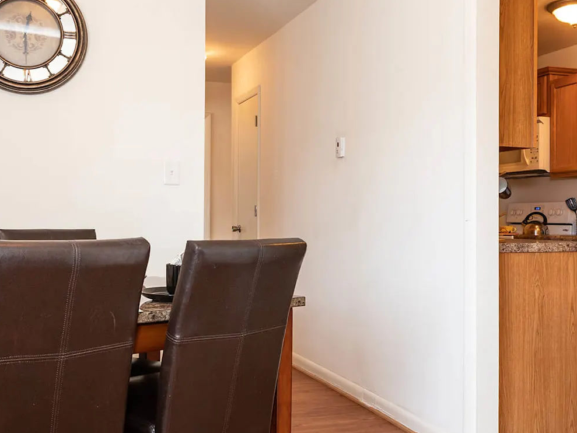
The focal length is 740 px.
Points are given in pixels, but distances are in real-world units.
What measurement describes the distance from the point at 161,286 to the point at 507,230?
244 centimetres

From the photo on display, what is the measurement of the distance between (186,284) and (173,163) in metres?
2.05

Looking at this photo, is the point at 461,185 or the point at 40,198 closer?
the point at 461,185

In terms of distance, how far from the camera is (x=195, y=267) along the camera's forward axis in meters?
1.87

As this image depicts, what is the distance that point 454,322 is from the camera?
10.5 feet

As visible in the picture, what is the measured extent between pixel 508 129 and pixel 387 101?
72 cm

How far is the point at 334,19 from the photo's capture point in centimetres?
466

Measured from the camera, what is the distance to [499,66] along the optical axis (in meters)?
3.28

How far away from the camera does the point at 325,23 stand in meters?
4.80

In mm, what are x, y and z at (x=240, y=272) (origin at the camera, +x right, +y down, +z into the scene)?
(-120, 145, 1953)

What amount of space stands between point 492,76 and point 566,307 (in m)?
1.11

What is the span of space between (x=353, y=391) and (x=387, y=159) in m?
1.39

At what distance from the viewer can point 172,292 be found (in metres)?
2.24

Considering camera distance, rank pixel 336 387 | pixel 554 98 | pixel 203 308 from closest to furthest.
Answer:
pixel 203 308 < pixel 336 387 < pixel 554 98

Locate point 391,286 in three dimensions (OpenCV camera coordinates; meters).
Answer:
(0.55, 0.37, 3.88)

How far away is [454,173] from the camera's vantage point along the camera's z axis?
3181 mm

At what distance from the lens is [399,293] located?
3775mm

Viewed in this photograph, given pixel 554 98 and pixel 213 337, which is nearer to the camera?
pixel 213 337

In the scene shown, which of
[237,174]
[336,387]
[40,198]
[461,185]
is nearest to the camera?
[461,185]

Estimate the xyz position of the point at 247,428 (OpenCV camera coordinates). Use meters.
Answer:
(-0.11, 0.60, 2.13)

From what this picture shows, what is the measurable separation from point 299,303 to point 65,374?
0.79m

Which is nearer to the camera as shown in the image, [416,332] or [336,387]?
[416,332]

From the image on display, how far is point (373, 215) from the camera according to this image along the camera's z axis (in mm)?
4098
